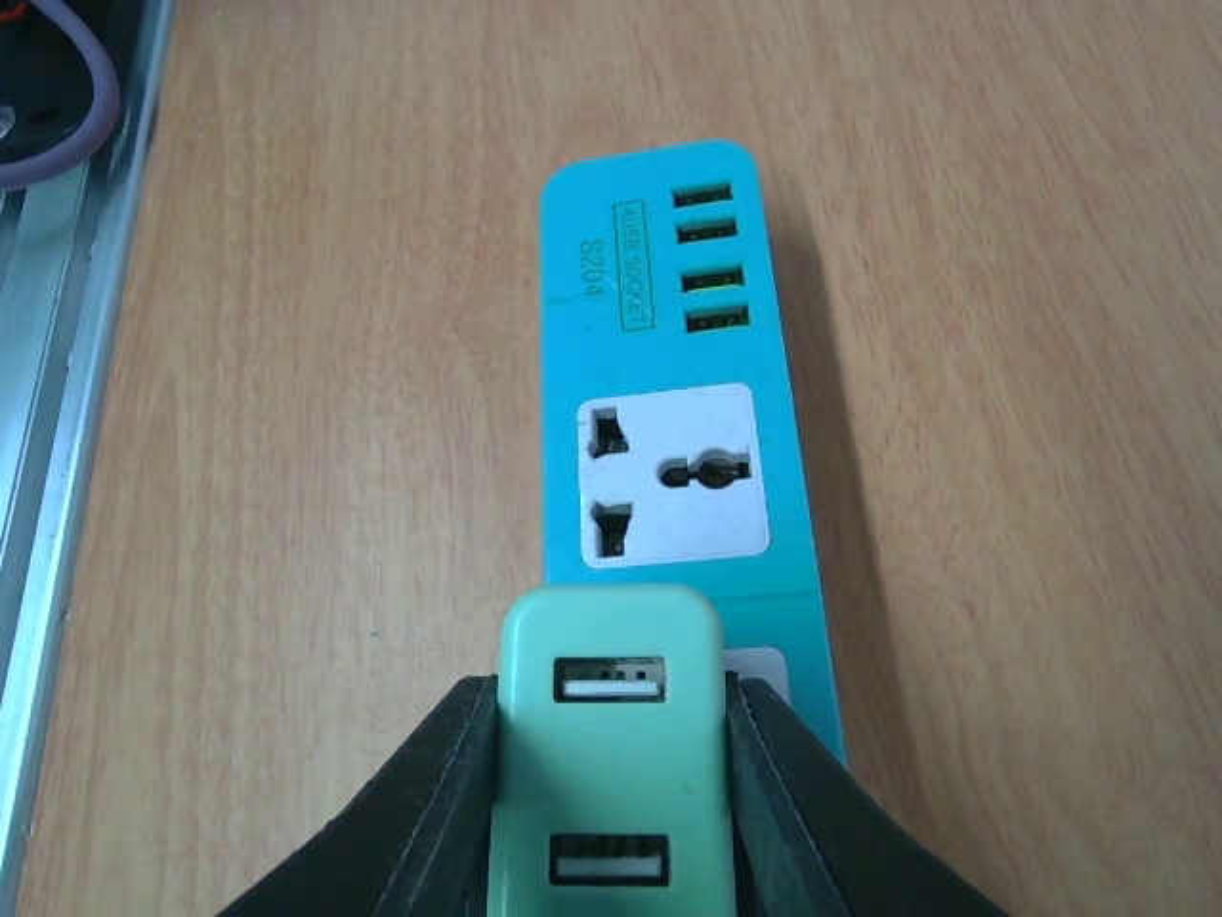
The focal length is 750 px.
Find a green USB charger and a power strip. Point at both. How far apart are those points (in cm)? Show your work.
Green USB charger: at (613, 782), depth ≈ 7.7 cm
Power strip: at (673, 453), depth ≈ 14.1 cm
Difference across the image ≈ 3.6 cm
Depth difference = 14.1 - 7.7 = 6.4 cm
Total distance = √(difference across the image² + depth difference²) = √(3.6² + 6.4²) = 7.3 cm
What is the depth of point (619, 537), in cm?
13.9
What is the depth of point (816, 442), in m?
0.17
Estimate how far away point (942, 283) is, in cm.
17.7
